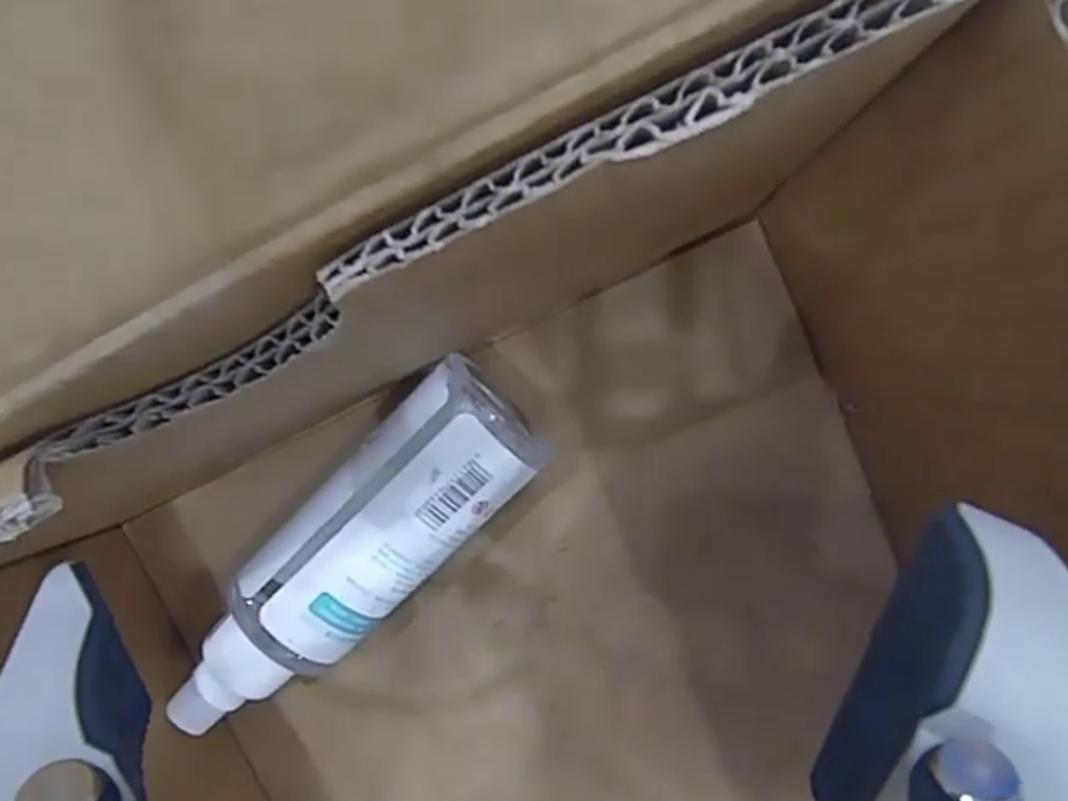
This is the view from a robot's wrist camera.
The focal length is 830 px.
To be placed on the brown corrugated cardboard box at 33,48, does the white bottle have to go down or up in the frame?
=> Up.
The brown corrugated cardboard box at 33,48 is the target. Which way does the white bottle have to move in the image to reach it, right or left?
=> Left.
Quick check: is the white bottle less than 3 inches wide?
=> Yes.
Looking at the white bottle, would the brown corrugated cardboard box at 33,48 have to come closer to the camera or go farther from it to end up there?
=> Farther.
